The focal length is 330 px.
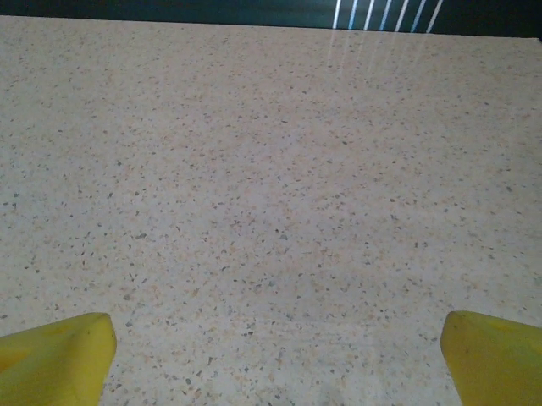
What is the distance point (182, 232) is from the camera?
9.36 inches

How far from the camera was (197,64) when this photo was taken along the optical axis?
0.345 metres

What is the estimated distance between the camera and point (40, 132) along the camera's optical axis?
28.8cm

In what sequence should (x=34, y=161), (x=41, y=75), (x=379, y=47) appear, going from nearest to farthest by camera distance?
(x=34, y=161)
(x=41, y=75)
(x=379, y=47)

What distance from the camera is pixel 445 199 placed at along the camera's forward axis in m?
0.259

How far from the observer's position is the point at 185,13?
0.380 m

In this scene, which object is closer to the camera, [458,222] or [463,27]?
[458,222]

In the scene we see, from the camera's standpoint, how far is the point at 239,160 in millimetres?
275

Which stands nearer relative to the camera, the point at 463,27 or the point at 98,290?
the point at 98,290

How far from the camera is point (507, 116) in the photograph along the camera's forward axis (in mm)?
313

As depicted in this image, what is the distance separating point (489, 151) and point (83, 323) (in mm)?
324

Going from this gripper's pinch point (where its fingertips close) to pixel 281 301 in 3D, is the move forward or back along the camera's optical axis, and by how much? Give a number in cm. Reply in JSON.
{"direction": "forward", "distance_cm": 11.9}

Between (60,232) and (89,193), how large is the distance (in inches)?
1.41

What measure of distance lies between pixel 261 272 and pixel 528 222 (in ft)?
0.675

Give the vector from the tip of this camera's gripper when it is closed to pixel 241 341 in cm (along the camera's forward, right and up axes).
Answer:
(10.6, -2.0, -4.7)

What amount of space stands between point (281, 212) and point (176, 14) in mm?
289

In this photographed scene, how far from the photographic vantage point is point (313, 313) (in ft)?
0.684

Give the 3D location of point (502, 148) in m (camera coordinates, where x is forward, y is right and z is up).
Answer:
(0.290, 0.204, 0.051)

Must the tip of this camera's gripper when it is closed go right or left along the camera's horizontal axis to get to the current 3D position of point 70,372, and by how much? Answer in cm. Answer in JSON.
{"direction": "left", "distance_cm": 4.7}

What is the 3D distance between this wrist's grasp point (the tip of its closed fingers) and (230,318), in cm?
12.1

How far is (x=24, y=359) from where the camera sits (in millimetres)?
65

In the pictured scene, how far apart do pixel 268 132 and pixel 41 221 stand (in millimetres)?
190

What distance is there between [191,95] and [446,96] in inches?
9.90

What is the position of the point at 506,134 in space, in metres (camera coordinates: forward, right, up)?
(0.300, 0.213, 0.065)

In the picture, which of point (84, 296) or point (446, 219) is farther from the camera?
point (446, 219)

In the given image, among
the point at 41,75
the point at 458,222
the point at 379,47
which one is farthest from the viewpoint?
the point at 379,47

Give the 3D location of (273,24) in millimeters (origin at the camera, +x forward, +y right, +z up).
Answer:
(386, 2, 214)
